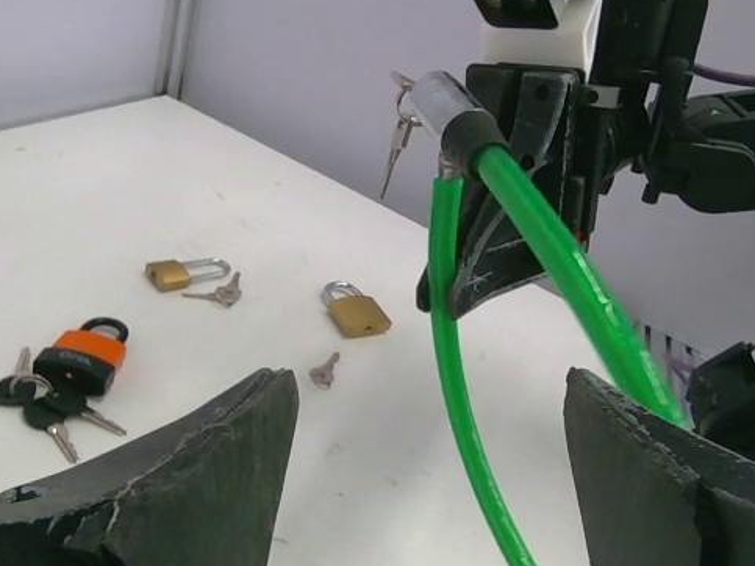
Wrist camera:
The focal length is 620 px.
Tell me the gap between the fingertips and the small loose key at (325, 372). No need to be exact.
~0.37m.
